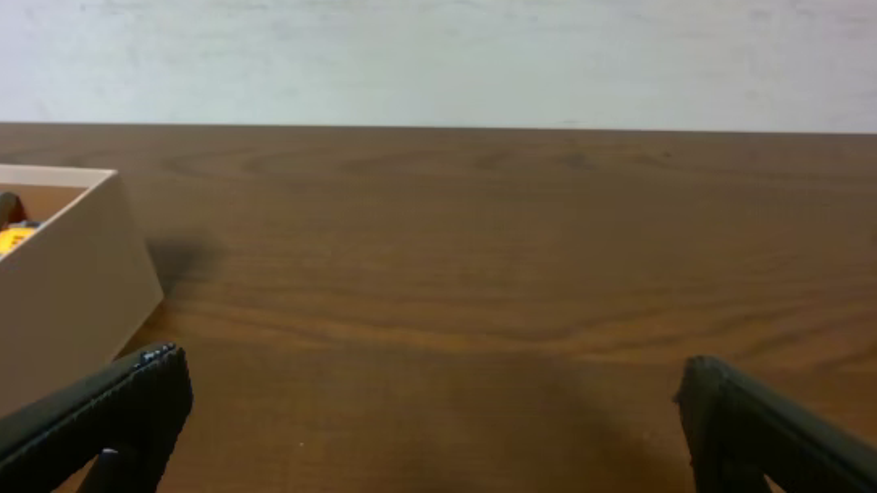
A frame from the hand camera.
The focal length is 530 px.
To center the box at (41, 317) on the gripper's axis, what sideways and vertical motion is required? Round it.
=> Left by 20 cm, down by 9 cm.
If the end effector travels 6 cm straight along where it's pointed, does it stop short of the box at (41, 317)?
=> Yes.
